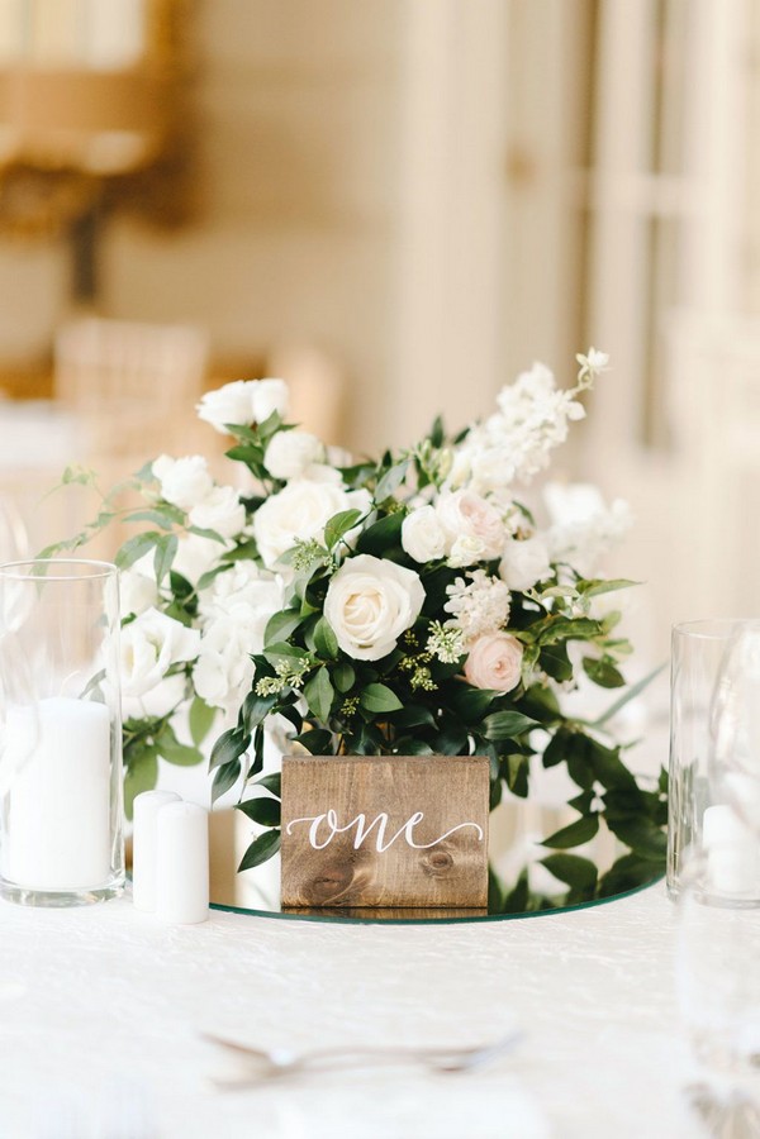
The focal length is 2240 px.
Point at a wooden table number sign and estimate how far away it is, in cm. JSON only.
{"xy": [384, 832], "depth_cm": 157.3}
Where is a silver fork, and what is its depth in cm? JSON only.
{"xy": [351, 1059], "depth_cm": 134.1}
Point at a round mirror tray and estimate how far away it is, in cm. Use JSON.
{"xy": [503, 872], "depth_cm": 168.3}
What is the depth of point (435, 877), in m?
1.578
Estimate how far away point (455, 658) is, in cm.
157.9
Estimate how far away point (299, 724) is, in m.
1.614
